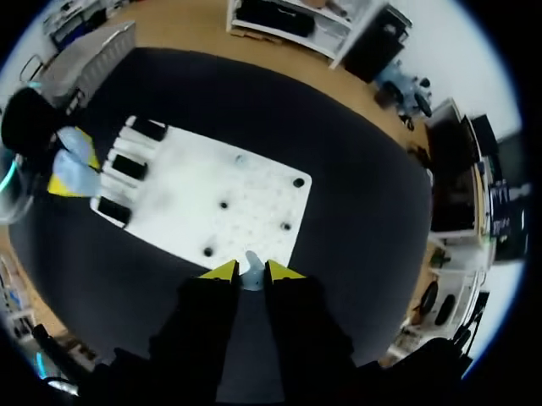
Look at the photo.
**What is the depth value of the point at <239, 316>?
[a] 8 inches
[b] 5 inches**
a

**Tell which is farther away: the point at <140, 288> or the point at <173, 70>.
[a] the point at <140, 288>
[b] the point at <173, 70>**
b

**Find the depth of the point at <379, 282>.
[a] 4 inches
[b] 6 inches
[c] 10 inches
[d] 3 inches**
c

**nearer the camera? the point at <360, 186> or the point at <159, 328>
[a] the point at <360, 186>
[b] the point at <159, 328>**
b

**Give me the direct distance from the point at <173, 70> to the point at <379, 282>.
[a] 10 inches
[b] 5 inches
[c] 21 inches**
c

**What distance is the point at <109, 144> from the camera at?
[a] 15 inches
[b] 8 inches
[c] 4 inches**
b

